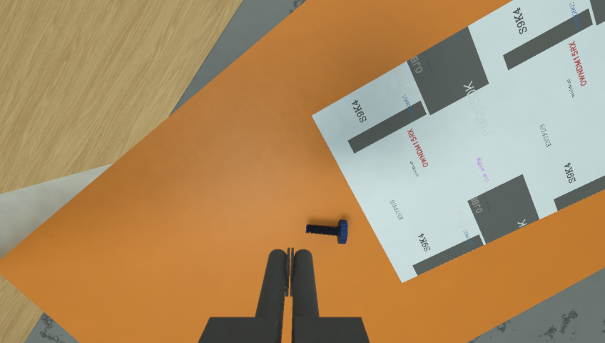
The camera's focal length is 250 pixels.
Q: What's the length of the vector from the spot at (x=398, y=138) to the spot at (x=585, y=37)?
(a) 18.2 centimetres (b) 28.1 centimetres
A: (a) 18.2 centimetres
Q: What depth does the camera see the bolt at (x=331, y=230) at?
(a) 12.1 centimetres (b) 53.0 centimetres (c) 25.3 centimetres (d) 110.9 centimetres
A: (c) 25.3 centimetres
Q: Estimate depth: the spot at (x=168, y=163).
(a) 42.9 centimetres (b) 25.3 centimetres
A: (b) 25.3 centimetres
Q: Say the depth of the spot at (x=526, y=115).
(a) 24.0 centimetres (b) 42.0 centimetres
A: (a) 24.0 centimetres
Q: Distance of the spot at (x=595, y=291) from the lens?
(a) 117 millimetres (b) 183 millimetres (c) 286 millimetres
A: (c) 286 millimetres
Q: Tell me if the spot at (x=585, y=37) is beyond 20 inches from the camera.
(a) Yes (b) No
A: (b) No
